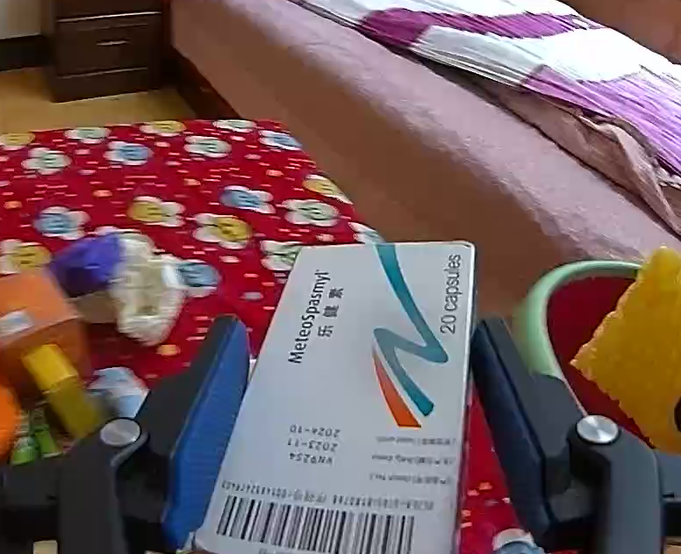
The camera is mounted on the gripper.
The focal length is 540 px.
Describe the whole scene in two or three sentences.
Between my two blue-padded gripper fingers is a white box of capsules with a teal and orange logo and a barcode. Below it is a red cloth printed with smiling flowers, with several colourful items on the left and a green-rimmed container with a red inside and a yellow object on the right. Behind are a bed with a pink cover and a purple and white cloth on it, and a dark wooden cabinet with drawers.
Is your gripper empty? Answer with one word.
No
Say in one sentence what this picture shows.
My gripper is holding a white MeteoSpasmyl capsule box above a red flowered cloth, with a bed in the background.
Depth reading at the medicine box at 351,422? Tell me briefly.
The camera sees the medicine box at 351,422 at a depth of 9.8 cm.
